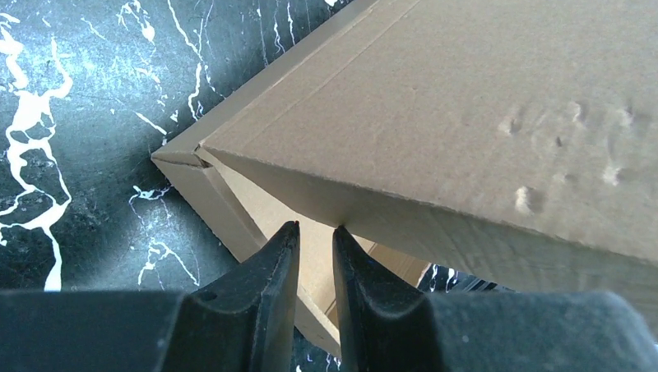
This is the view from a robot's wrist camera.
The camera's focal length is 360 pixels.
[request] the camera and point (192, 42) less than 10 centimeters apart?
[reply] no
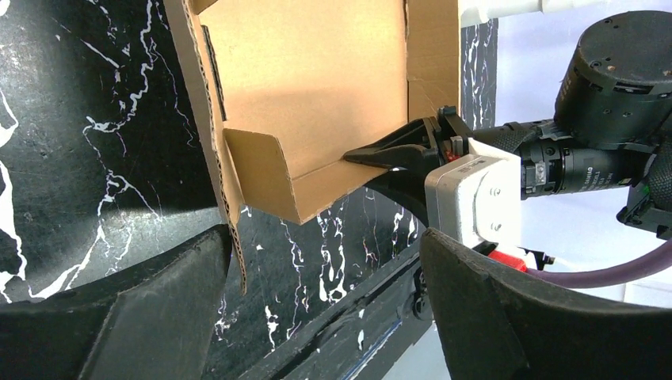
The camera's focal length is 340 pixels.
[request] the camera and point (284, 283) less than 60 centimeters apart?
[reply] yes
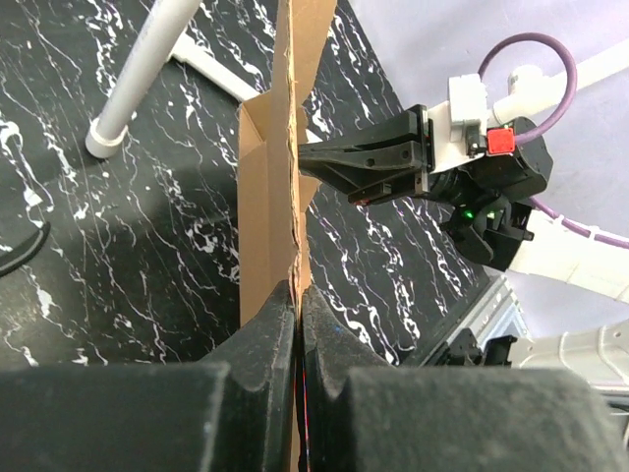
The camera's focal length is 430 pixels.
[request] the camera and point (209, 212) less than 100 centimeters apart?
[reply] yes
